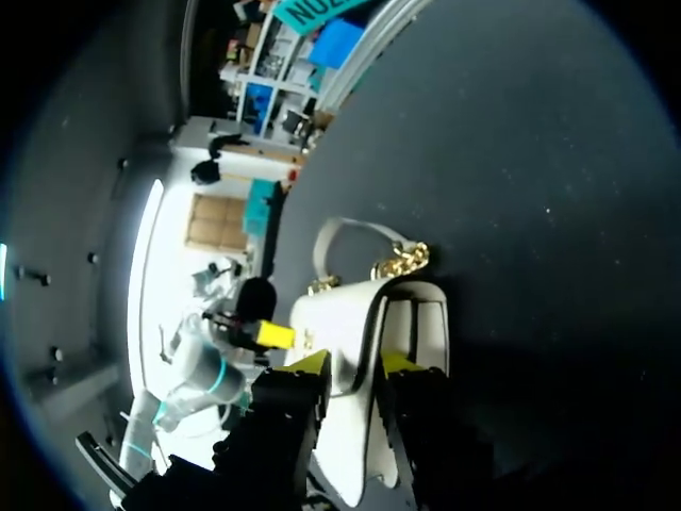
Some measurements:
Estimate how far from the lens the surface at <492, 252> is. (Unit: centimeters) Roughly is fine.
10 cm

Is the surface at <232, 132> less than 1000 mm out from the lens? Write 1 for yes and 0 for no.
0

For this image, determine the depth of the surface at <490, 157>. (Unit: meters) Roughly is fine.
0.10 m

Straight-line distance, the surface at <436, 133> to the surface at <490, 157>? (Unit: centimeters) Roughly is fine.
6 cm

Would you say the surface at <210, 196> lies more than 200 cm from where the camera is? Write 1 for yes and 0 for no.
1

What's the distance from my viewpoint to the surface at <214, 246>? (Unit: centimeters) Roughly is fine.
276 cm

